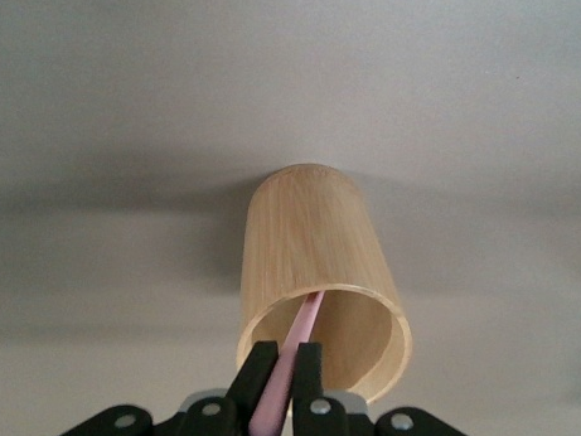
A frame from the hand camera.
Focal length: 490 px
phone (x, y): Not in this picture.
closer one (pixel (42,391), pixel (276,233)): pixel (276,233)
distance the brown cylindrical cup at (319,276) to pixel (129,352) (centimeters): 23.9
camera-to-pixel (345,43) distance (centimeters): 27.0
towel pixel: Not in frame.
